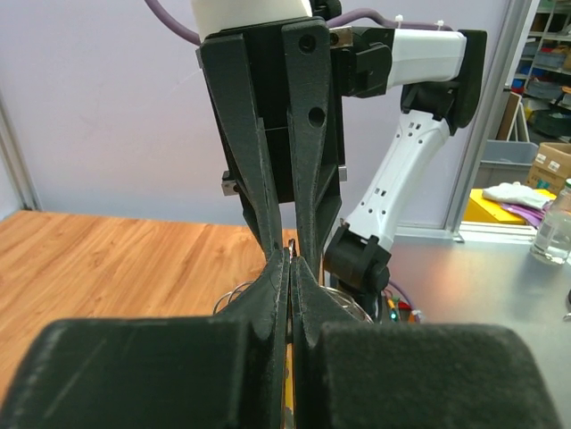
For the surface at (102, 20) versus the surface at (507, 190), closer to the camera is the surface at (102, 20).
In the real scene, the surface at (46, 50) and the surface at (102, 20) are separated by 13.9 cm, point to point.
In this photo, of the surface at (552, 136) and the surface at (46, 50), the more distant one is the surface at (552, 136).
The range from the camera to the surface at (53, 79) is 71.4 cm.
